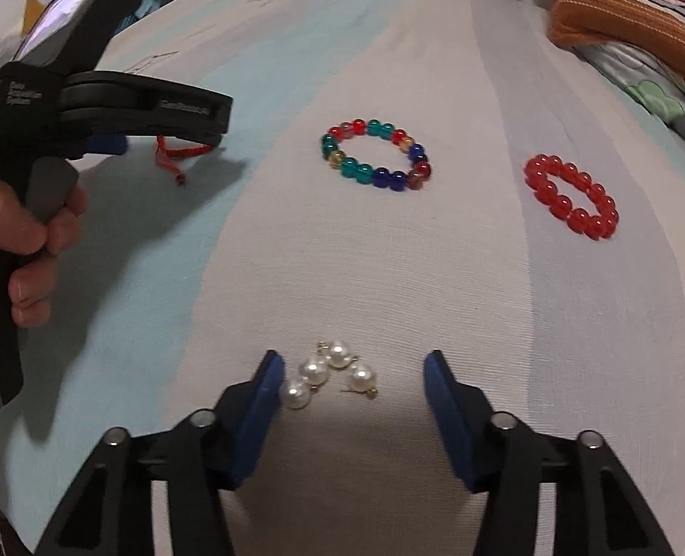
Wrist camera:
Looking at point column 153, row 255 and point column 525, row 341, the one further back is point column 153, row 255.
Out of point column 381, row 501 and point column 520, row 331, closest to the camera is point column 381, row 501.
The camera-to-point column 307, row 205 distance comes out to 16 centimeters.
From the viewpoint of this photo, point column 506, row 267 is 14 centimeters away.
